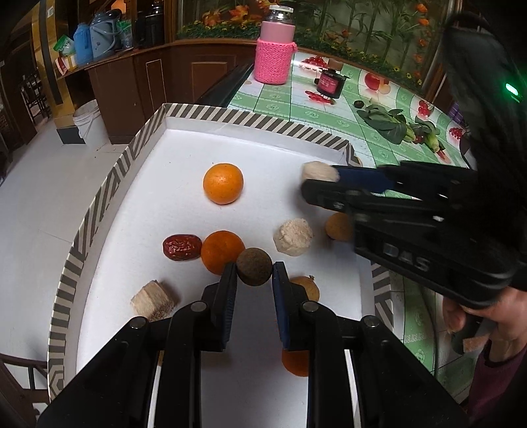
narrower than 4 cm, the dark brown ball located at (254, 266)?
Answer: yes
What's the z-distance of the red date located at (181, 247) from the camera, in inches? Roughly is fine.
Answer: 5 in
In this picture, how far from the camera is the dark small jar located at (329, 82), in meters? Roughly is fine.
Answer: 0.35 m
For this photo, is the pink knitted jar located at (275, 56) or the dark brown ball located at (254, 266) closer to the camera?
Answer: the dark brown ball
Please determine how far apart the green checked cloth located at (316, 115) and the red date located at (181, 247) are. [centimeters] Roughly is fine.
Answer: 31 cm
